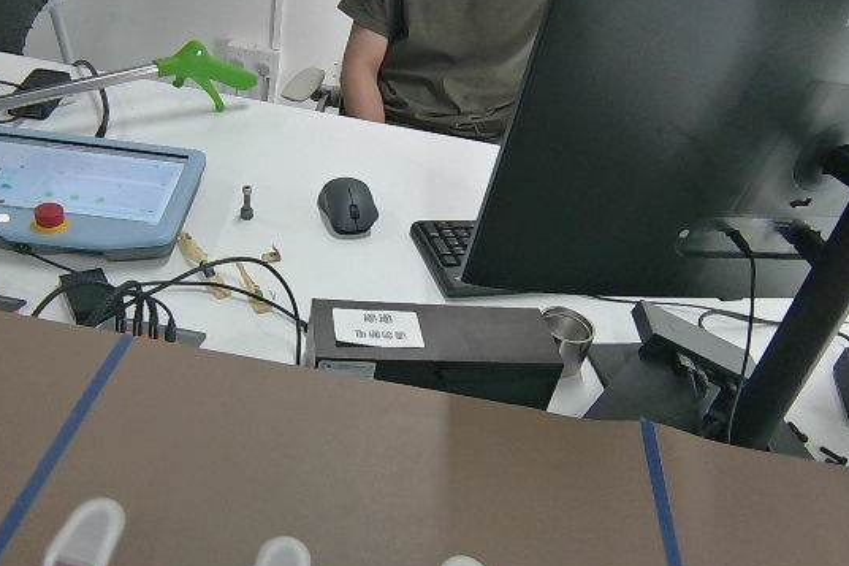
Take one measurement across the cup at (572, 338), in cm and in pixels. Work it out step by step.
True size ≈ 5.9 cm
Edges: (563, 308), (580, 362)
Size in the image = √((580 - 563)² + (362 - 308)²) = 57 px
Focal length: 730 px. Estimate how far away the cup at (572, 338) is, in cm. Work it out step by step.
Depth = focal length × true size / size in the image = 730 × 5.9 / 57 = 75.6 cm
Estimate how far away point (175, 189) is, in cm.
86.3
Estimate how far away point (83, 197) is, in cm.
82.9
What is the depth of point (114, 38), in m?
2.420
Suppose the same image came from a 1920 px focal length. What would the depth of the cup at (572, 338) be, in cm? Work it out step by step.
Depth = focal length × true size / size in the image = 1920 × 5.9 / 57 = 198.7 cm
